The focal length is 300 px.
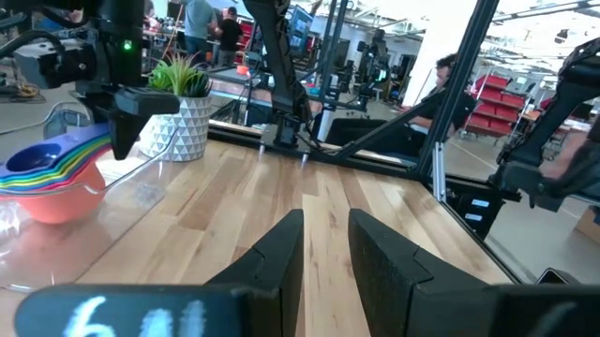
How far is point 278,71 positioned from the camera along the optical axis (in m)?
0.63

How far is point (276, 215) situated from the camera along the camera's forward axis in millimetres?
477

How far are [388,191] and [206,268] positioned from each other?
0.46m

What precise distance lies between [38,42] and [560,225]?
429.6 cm

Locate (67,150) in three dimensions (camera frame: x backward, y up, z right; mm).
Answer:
(-317, 22, -247)

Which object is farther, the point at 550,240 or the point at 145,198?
the point at 550,240

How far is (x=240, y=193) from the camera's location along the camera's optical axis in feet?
1.70

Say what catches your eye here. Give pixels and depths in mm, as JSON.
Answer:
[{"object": "measuring cups", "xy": [52, 168], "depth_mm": 307}]

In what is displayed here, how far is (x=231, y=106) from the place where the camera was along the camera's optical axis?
1657mm

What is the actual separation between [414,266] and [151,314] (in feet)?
0.17

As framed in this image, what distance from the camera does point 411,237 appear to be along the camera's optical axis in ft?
1.66

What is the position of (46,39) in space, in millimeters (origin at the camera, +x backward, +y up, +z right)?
(-295, 129, -251)

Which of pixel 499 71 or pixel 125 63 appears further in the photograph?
pixel 499 71

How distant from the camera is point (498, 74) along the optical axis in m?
4.44

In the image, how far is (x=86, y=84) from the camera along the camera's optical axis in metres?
0.33

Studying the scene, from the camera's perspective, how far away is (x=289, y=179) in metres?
0.62

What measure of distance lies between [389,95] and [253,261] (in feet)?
15.88

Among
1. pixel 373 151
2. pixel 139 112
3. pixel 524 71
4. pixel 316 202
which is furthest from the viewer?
pixel 524 71
